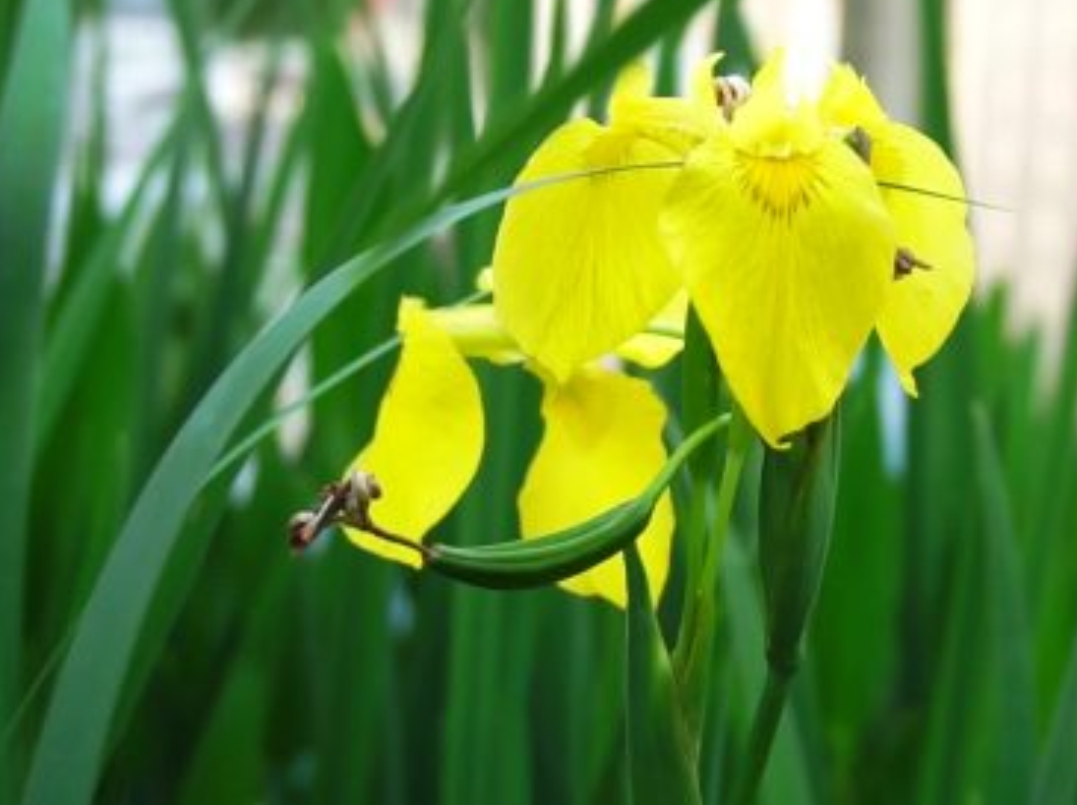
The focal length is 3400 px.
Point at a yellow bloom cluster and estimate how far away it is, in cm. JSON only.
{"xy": [650, 258], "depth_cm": 63.0}
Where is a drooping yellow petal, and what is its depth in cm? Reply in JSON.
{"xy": [780, 258], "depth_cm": 59.5}
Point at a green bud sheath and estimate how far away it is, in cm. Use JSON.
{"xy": [798, 535], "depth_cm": 60.5}
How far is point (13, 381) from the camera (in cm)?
78.3
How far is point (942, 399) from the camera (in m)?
1.082
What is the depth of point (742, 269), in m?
0.594
